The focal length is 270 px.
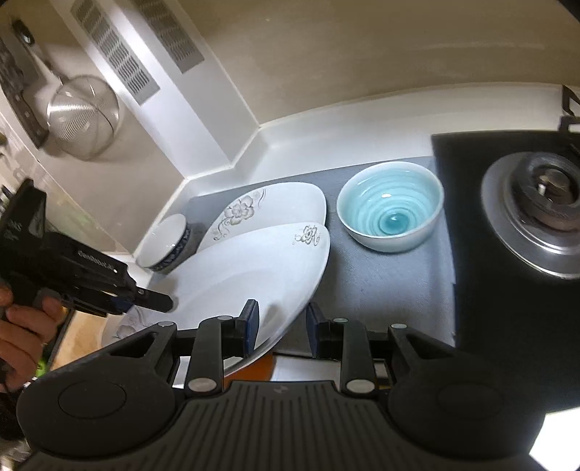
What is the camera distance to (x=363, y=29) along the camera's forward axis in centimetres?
33.4

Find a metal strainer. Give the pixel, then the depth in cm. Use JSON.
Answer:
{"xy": [83, 116], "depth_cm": 32.4}

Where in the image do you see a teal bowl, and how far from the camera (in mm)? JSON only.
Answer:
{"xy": [390, 212], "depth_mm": 310}

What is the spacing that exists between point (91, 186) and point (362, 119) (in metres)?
0.522

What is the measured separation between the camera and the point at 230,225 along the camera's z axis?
17.01 inches

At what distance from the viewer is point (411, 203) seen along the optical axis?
0.295 meters

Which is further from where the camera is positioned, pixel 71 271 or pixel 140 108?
pixel 140 108

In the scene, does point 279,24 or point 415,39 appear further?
point 279,24

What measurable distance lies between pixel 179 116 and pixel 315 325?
18.63 inches

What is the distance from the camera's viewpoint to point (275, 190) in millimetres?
417

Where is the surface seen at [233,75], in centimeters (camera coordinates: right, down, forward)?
(-10.3, -34.9, 48.0)

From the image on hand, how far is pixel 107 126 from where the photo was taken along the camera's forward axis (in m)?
0.371

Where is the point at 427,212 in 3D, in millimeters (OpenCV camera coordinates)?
(164, -34, 274)

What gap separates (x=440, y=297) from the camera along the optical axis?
0.222 m

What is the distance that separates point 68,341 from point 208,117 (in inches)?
24.60

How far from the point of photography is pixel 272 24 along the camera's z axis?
369 mm

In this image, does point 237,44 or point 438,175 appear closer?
point 438,175

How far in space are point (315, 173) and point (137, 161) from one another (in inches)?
13.83

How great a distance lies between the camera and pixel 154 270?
1.326 feet
